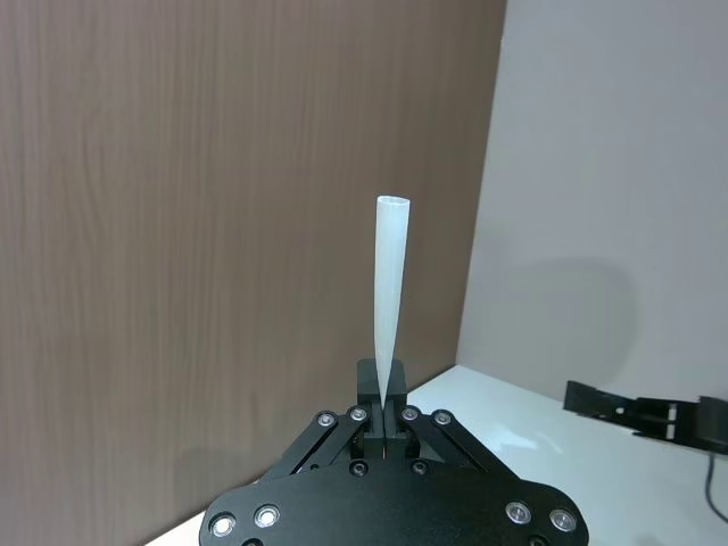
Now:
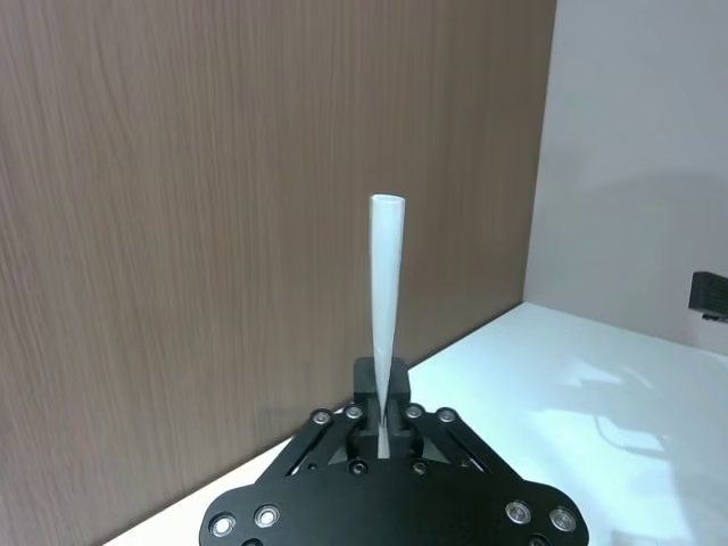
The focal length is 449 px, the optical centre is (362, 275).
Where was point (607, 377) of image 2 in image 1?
[526, 441]
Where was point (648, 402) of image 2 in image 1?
[558, 467]
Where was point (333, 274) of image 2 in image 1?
[283, 336]
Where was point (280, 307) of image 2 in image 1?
[230, 365]
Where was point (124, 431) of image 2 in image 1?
[67, 482]
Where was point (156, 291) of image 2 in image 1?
[116, 349]
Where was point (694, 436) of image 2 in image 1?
[592, 500]
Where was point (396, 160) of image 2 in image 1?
[349, 235]
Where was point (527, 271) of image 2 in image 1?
[463, 335]
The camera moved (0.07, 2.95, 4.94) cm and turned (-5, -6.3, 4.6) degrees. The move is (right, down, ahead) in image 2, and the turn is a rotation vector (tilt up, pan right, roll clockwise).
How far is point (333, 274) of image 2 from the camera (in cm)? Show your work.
Same point in image 1: (283, 336)
Lens distortion: small
Corrected for the turn = (283, 336) rotated by (5, 6.3, -4.6) degrees = (337, 300)
Parallax in y = 300 - 274 = 26 px
Pixels from centre = 300 - 275 = 25 px
Depth = (focal length * move down - pixels from centre * move ahead) / parallax = (449 * 2.95 - 25 * 4.94) / 26 = (1324.55 - 123.5) / 26 = 1201.05 / 26 = 46.2 cm
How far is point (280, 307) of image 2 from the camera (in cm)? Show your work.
Same point in image 1: (230, 365)
Lens distortion: small
Corrected for the turn = (230, 365) rotated by (5, 6.3, -4.6) degrees = (289, 331)
Parallax in y = 331 - 307 = 24 px
Pixels from centre = 331 - 275 = 56 px
Depth = (focal length * move down - pixels from centre * move ahead) / parallax = (449 * 2.95 - 56 * 4.94) / 24 = (1324.55 - 276.64) / 24 = 1047.91 / 24 = 43.7 cm
